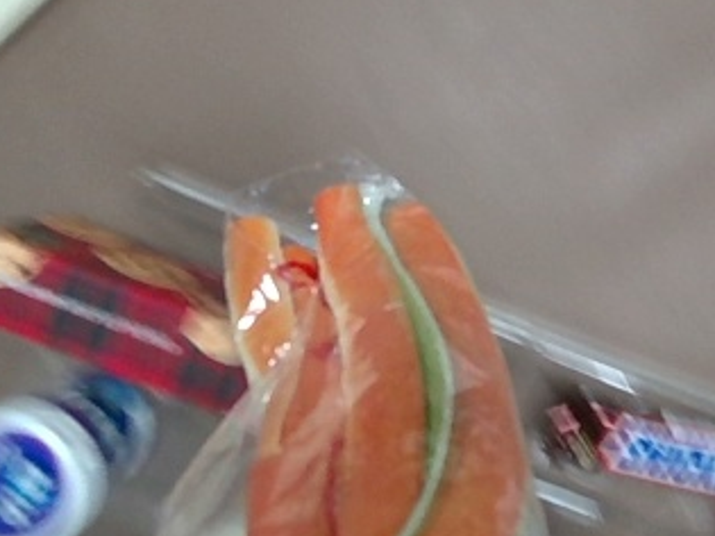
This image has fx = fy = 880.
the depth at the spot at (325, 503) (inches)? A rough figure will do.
4 in.
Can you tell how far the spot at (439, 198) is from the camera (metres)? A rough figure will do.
0.49 m.
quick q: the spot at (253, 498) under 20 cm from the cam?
Yes.
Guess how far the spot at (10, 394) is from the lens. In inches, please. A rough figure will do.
21 in.
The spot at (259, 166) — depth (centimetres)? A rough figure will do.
50 cm.
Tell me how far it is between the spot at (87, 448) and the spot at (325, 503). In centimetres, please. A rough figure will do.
27 cm.
